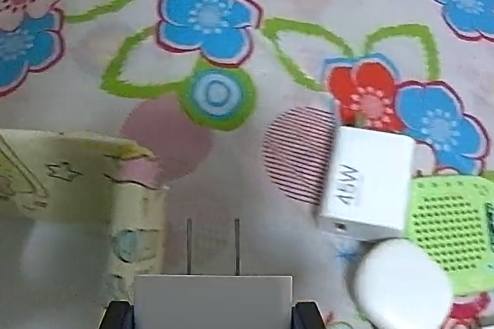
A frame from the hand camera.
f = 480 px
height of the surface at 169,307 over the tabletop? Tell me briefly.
Measured up from the tabletop, the surface at 169,307 is at 0.136 m.
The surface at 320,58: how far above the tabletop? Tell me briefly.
Measured up from the tabletop, the surface at 320,58 is at 0.000 m.
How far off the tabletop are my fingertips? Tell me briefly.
The fingertips are 0.121 m off the tabletop.
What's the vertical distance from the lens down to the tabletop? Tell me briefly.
The camera is 0.255 m above the tabletop.
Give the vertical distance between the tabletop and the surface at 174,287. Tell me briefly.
Measured up from the tabletop, the surface at 174,287 is at 0.137 m.
